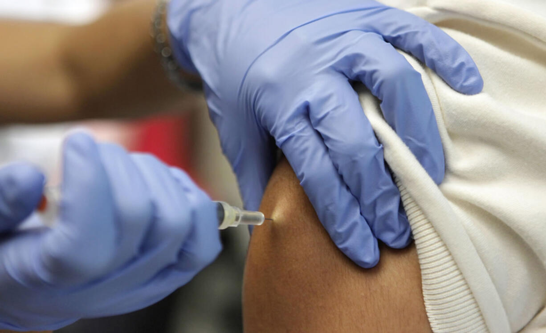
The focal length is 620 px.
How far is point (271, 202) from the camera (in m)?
0.30
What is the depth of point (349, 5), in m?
0.32
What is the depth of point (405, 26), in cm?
30.8
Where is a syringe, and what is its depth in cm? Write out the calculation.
Pixel: (222, 211)
Edges: (40, 205), (270, 219)
Apparent span = sqrt((270 - 40)^2 + (219 - 205)^2) = 230 px
True span ≈ 10.0 cm
Depth = focal length * true span / apparent span = 620 * 10.0 / 230 = 27.0 cm
